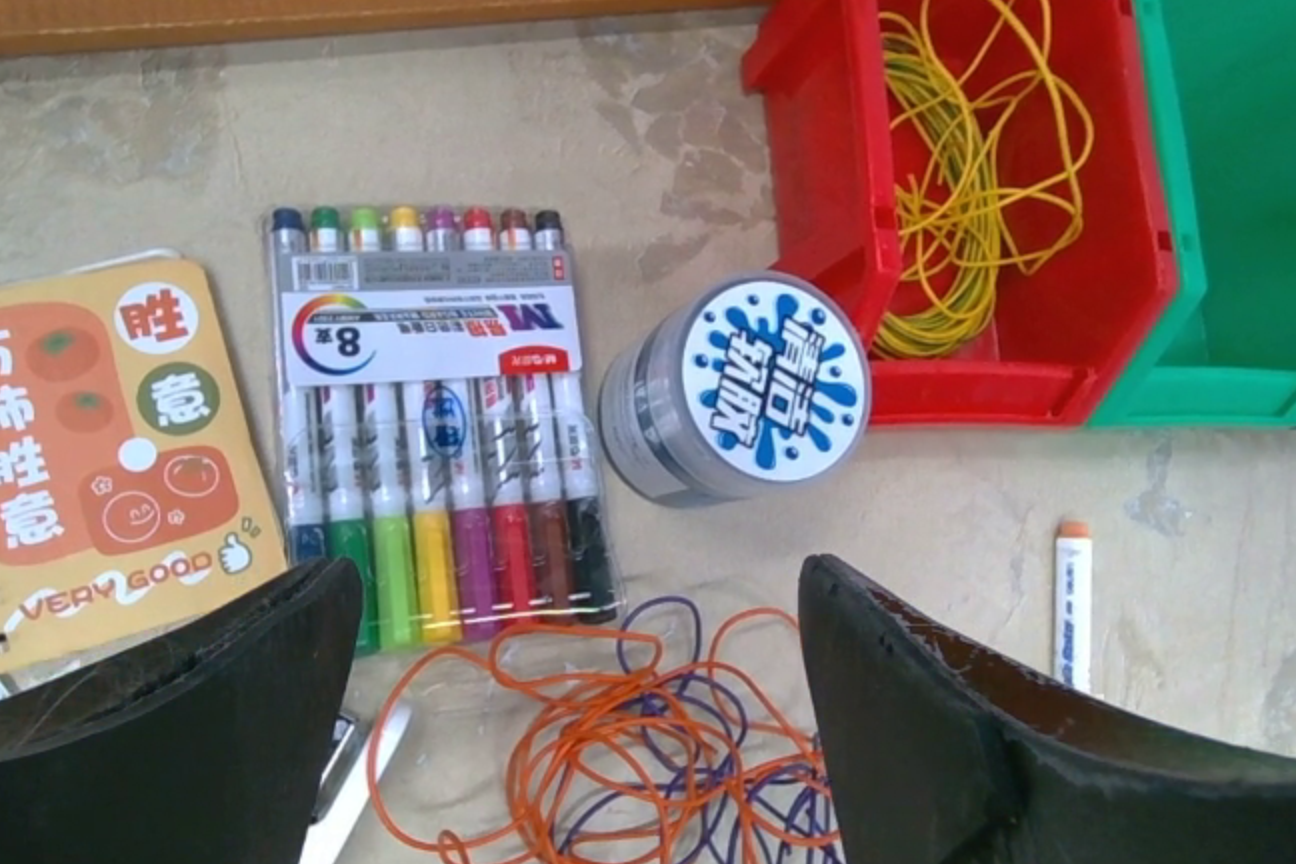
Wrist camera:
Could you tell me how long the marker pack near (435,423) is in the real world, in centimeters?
14.0 centimeters

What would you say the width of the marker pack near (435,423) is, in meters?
0.094 meters

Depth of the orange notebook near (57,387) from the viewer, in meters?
0.240 meters

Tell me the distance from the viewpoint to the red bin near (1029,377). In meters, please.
0.307 meters

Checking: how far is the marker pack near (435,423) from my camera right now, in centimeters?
26.9 centimeters

